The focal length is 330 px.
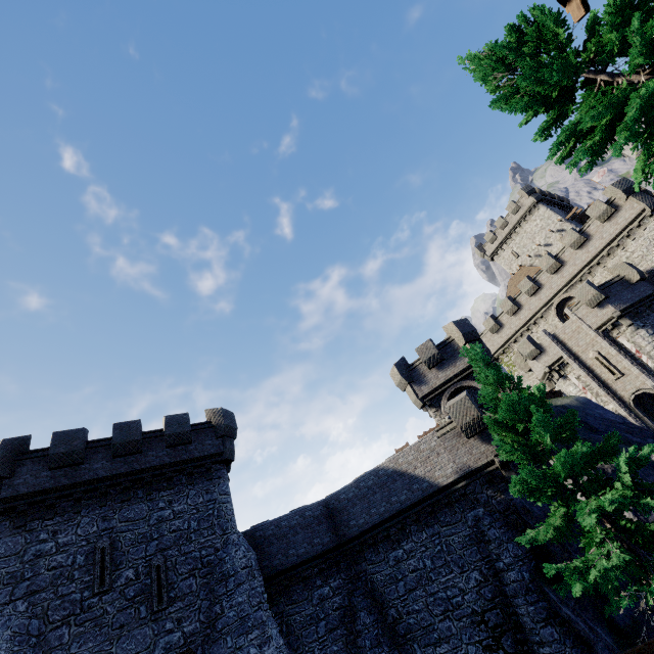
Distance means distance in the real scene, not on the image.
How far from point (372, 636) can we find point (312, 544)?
4.97 meters

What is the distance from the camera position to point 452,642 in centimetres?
1517

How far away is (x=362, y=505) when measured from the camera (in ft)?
62.9

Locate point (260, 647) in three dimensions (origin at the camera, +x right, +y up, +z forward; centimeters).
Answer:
(-285, -1364, 1392)

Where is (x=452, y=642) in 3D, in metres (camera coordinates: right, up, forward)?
(5.81, -14.63, 15.17)

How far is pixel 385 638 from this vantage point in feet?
53.3

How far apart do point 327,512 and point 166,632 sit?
9.41 meters

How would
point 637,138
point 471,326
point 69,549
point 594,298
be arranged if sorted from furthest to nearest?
point 594,298 → point 471,326 → point 69,549 → point 637,138

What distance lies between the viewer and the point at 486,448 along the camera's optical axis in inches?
651

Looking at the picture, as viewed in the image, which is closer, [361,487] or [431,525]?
[431,525]

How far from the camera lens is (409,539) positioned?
17.6 m

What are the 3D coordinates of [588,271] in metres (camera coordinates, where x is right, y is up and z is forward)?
(24.93, 5.32, 31.22)

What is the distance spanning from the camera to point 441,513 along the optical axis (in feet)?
56.1

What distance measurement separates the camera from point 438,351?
23547mm

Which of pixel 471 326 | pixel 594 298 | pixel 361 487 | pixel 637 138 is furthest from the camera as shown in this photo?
pixel 594 298

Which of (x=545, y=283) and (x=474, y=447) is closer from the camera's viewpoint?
(x=474, y=447)

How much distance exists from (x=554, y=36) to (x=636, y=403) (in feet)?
95.8

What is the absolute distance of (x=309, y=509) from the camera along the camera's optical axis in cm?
2011

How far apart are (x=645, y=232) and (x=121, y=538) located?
4286 centimetres

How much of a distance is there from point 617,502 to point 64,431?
890 inches

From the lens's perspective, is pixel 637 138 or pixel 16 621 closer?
pixel 637 138

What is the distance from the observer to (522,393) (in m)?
11.7

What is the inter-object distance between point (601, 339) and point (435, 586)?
23.5 meters
